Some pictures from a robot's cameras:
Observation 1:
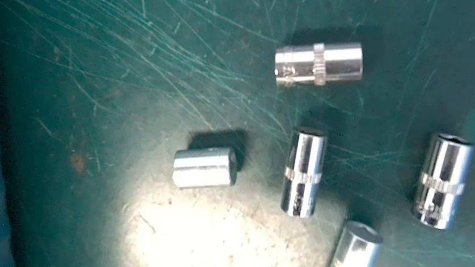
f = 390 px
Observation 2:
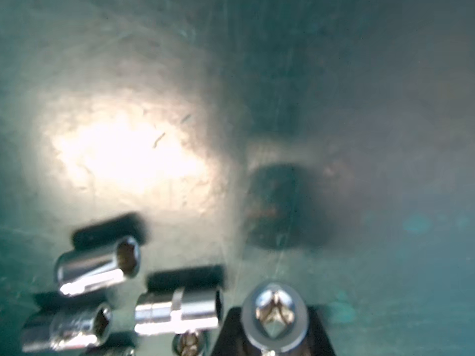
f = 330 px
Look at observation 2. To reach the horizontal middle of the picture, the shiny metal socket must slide right.
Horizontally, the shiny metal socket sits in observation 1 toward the right.
